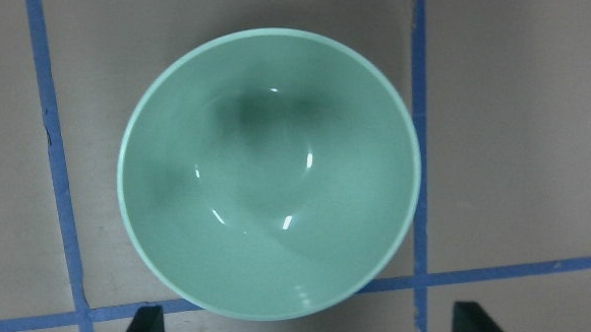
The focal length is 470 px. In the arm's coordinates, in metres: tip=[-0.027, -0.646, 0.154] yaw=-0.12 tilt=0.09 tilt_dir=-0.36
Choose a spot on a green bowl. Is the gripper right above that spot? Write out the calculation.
Green bowl: pixel (269, 161)
Where the gripper would land: (269, 202)
Gap right in the image ≈ 0.001 m
Gap up in the image ≈ 0.027 m
Image right, in the arm's axes = (cos(yaw), sin(yaw)) = (cos(-0.12), sin(-0.12)) = (0.993, -0.120)
Image up, in the arm's axes = (-sin(yaw), cos(yaw)) = (0.120, 0.993)
Move = gap right × image right + gap up × image up = 0.001 × (0.993, -0.120) + 0.027 × (0.120, 0.993) = (0.004, 0.027) m
Target = tip + move = (-0.027, -0.646) + (0.004, 0.027) = (-0.023, -0.619) m
Distance to move = √(0.004² + 0.027²) = 0.027 m
Lined up (within 0.02 m)? 0.027 ≥ 0.02, so no
